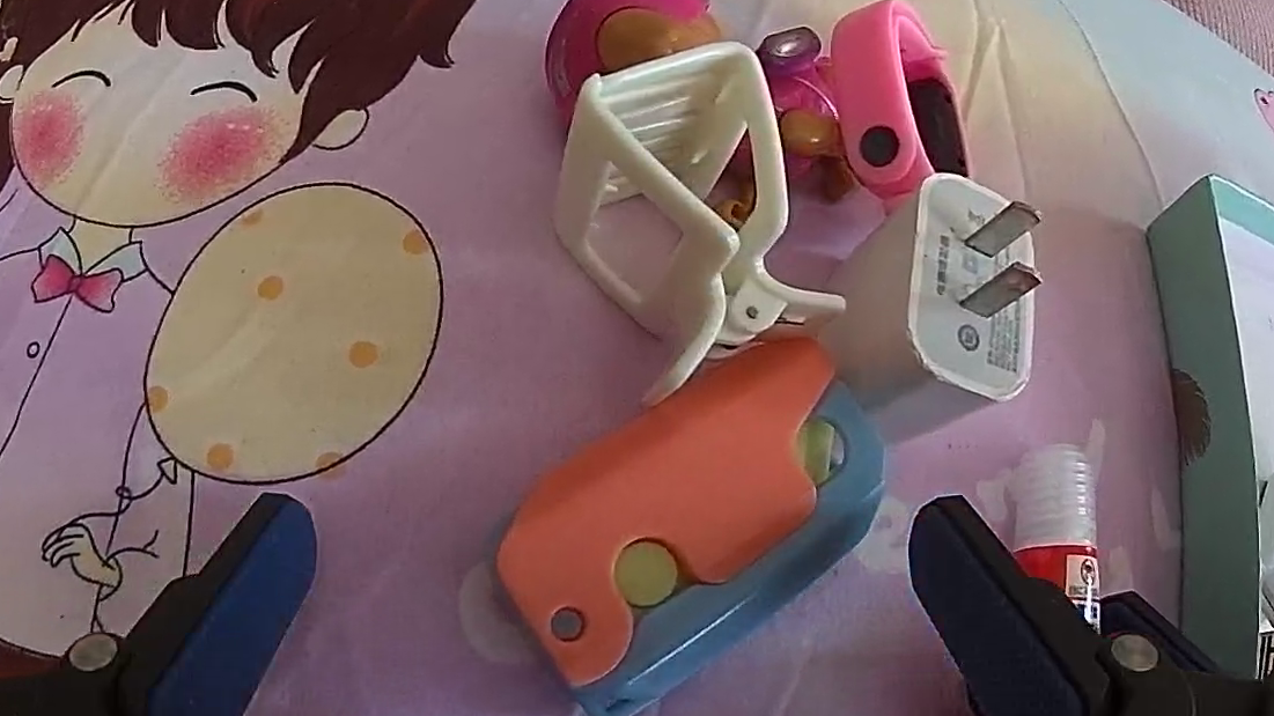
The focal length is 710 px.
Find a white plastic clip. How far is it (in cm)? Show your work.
Location: (658, 127)
Edge pixels: (631, 67), (727, 345)
Apparent span = √((727 − 631)² + (345 − 67)²) = 294 px
Real span ≈ 4.6 cm
Depth = focal length × real span ÷ apparent span = 710 × 4.6 ÷ 294 = 11.1 cm
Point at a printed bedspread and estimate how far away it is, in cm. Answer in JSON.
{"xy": [132, 196], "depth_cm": 13.6}
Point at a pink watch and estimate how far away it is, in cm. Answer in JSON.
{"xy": [897, 106], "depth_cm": 12.7}
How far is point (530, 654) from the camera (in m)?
0.110
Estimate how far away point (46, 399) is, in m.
0.114
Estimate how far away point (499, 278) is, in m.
0.140
